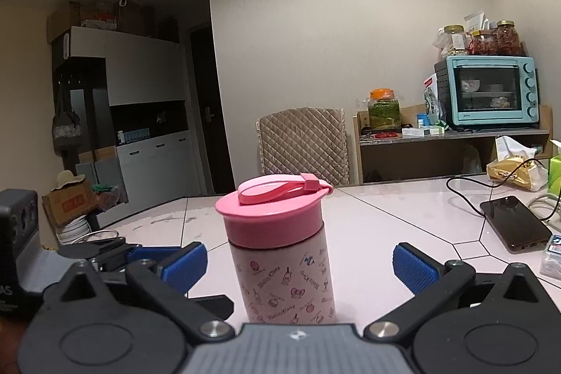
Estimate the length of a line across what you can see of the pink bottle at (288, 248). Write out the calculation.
Physical size ≈ 7.3 cm
Endpoints: (231, 250), (327, 248)
Apparent size = √((327 - 231)² + (250 - 248)²) = 96 px
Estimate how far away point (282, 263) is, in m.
0.199
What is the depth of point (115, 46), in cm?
182.6
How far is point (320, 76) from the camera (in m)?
1.322
